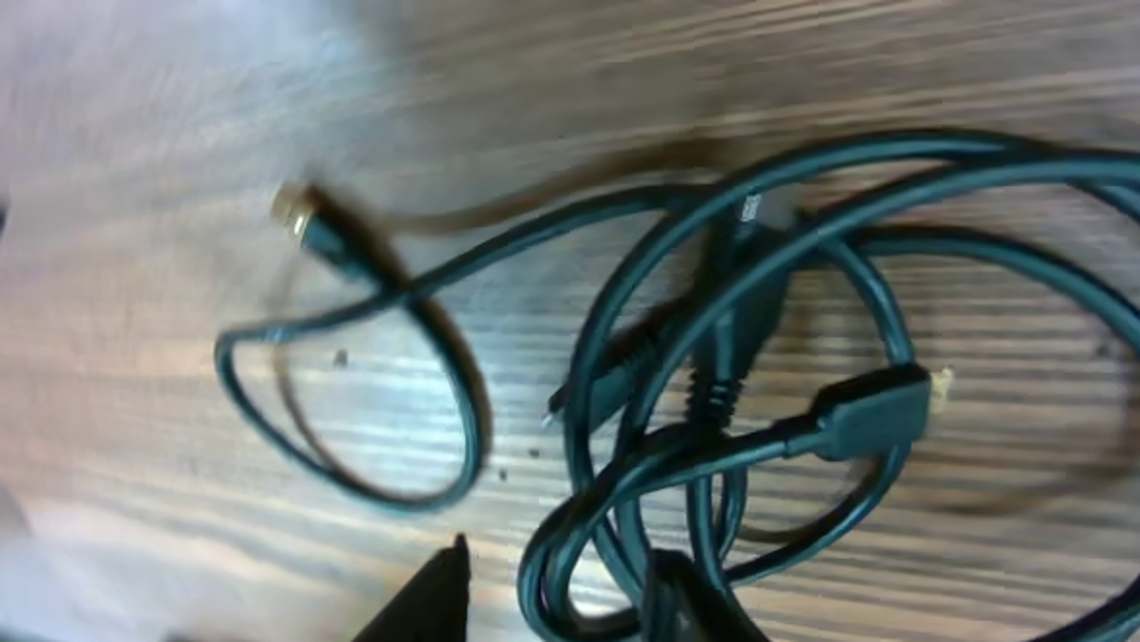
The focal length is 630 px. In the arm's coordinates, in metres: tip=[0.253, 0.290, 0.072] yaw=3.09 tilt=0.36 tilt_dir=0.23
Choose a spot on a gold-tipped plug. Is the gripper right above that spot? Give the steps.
Gold-tipped plug: at (295, 200)
Going straight down, the gripper lands at: (622, 447)
Offset right in the picture ≈ -0.114 m
Offset up in the picture ≈ 0.023 m
Picture right, in the arm's axes = (cos(yaw), sin(yaw)) = (cos(3.09), sin(3.09)) = (-0.999, 0.052)
Picture up, in the arm's axes = (-sin(yaw), cos(yaw)) = (-0.052, -0.999)
Move = offset right · picture right + offset up · picture up = -0.114 · (-0.999, 0.052) + 0.023 · (-0.052, -0.999) = (0.113, -0.029) m
Goal = tip + move = (0.253, 0.290) + (0.113, -0.029) = (0.366, 0.261) m
Distance to move = √(0.113² + (-0.029)²) = 0.117 m
Lined up (within 0.02 m)? 0.117 ≥ 0.02, so no
